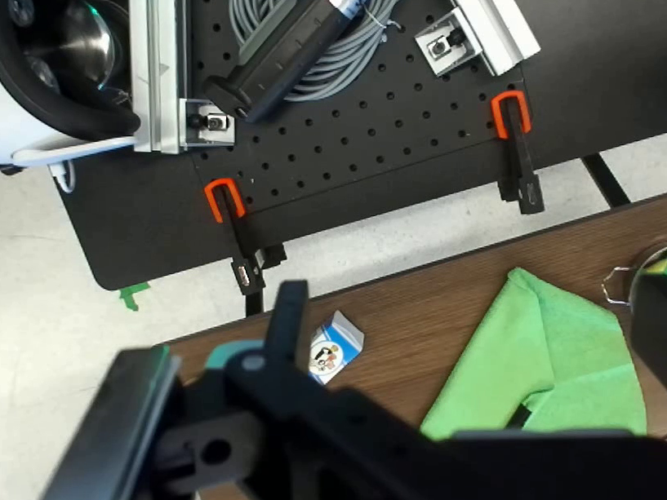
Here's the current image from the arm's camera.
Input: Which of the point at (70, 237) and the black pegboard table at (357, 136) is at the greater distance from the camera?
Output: The point at (70, 237)
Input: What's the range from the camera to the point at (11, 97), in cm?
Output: 42.0 centimeters
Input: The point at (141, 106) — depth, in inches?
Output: 21.0 inches
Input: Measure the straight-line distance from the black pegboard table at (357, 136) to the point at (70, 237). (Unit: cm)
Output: 112.7 centimeters
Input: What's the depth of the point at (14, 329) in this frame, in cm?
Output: 155.7 centimeters
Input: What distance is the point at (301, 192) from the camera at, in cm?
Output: 58.4 centimeters
